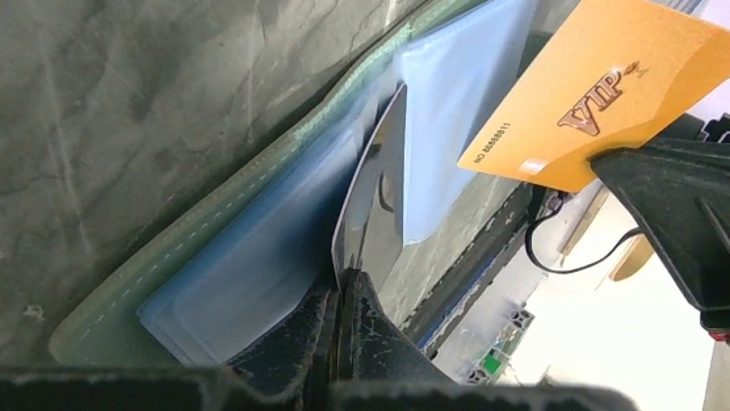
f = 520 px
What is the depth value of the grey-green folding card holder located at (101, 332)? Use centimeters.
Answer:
roughly 9.5 cm
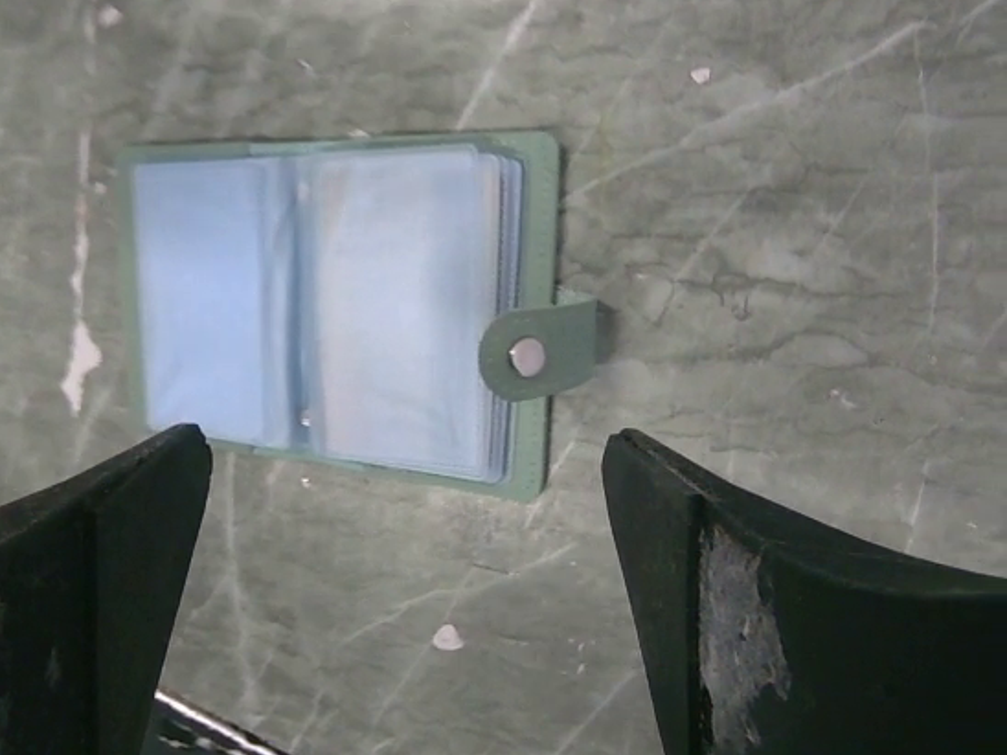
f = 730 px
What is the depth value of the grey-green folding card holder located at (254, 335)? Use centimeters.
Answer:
roughly 23.8 cm
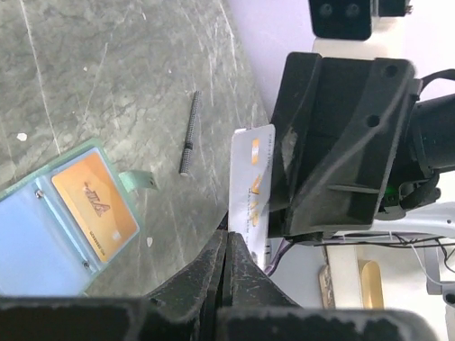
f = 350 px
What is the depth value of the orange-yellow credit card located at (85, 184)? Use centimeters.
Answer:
roughly 30.5 cm
